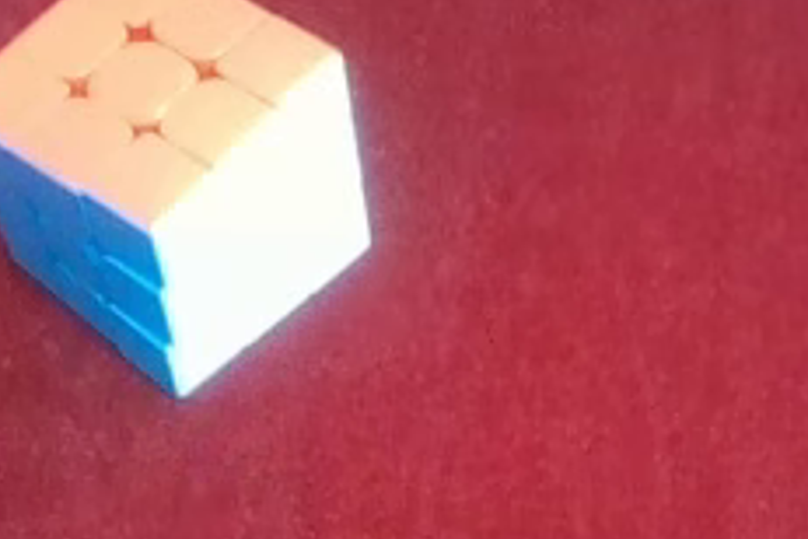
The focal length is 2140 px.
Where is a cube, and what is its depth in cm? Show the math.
Pixel: (155, 145)
Edges: (46, 9), (302, 301)
Apparent size = √((302 − 46)² + (301 − 9)²) = 388 px
Physical size ≈ 7.6 cm
Distance = focal length × physical size / apparent size = 2140 × 7.6 / 388 = 41.9 cm
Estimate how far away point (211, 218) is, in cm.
40.6
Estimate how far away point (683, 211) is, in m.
0.461
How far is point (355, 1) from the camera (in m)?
0.499
